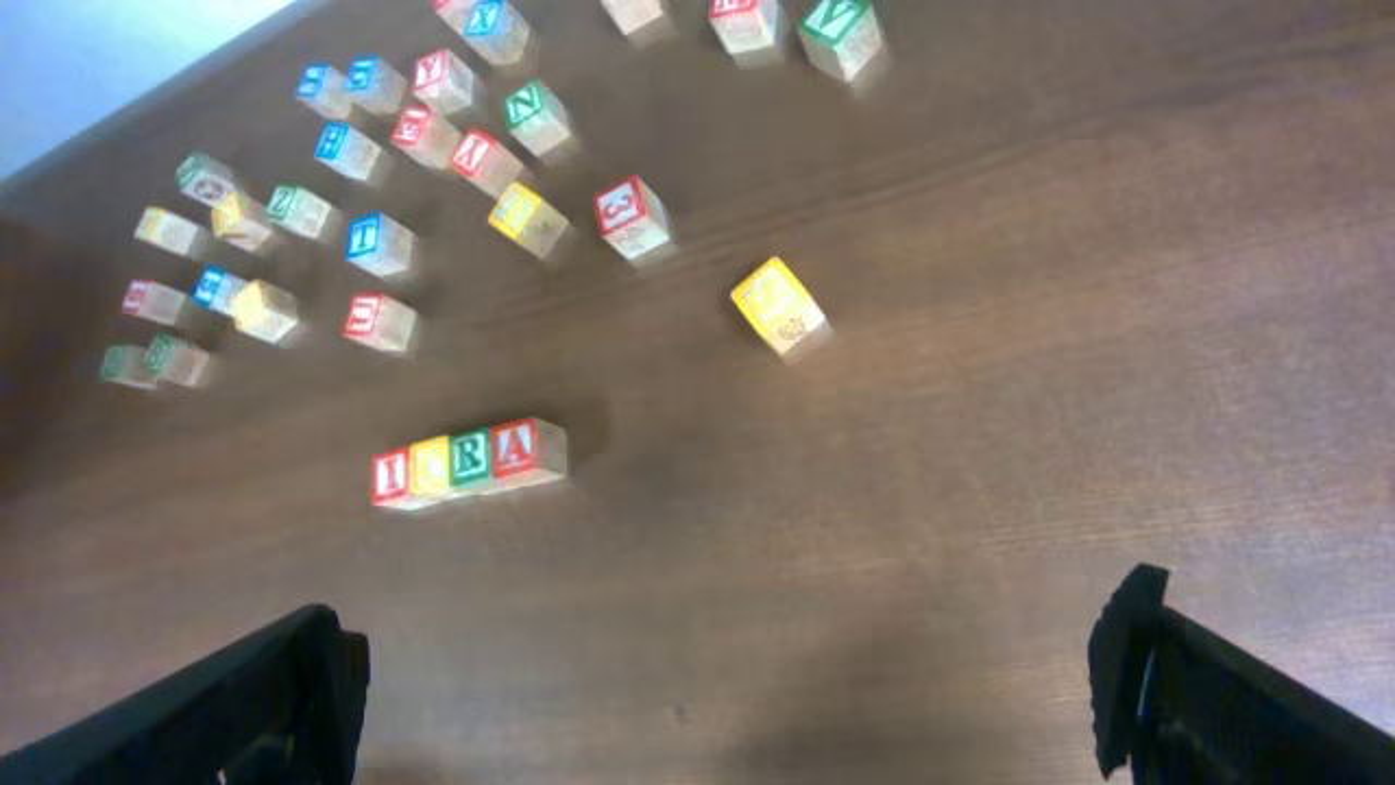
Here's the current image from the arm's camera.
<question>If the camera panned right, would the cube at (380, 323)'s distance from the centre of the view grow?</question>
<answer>yes</answer>
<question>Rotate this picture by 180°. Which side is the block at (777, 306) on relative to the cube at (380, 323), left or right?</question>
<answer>left</answer>
